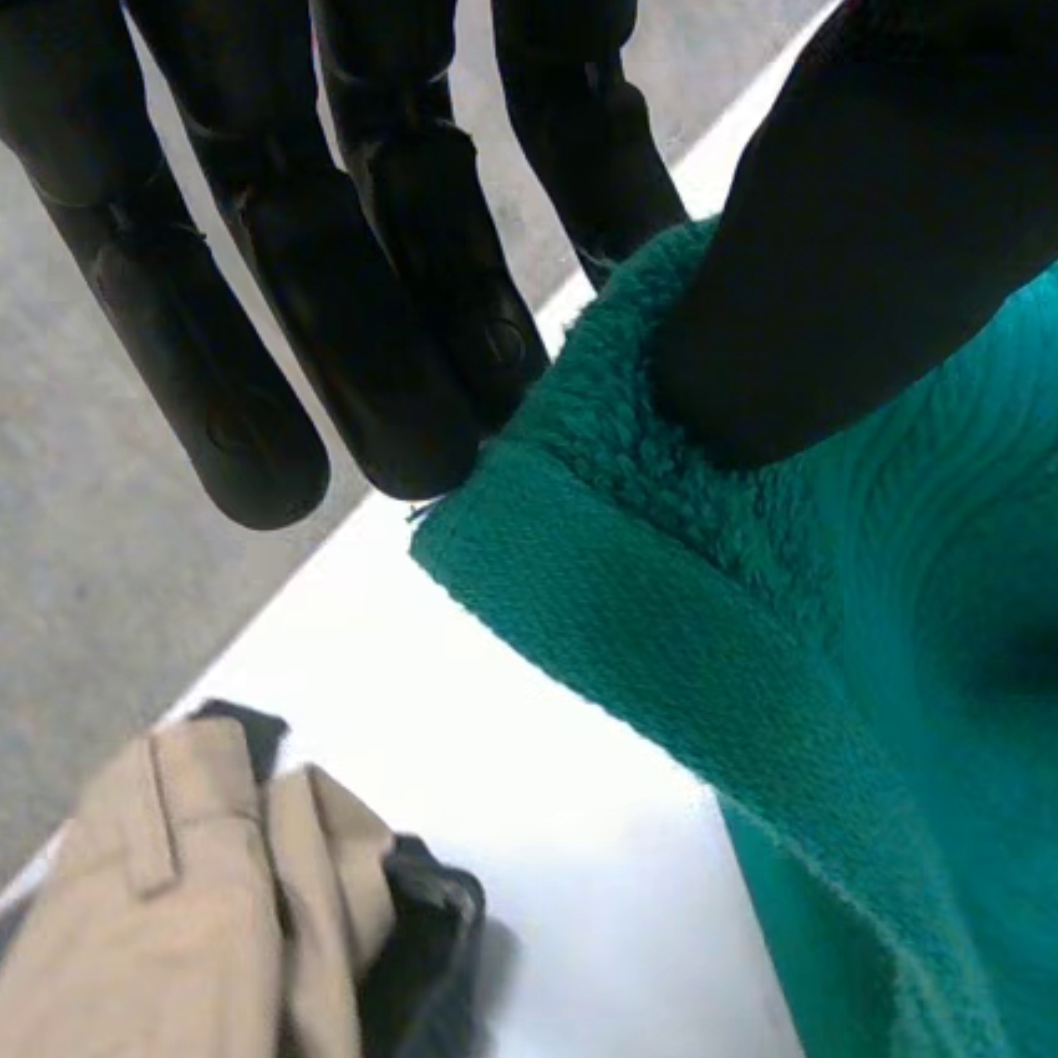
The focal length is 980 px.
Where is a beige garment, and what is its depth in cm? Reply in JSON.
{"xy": [207, 922], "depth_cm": 28.2}
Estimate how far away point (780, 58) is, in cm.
89.3
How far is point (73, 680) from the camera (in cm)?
65.1
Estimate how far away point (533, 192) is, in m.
0.789
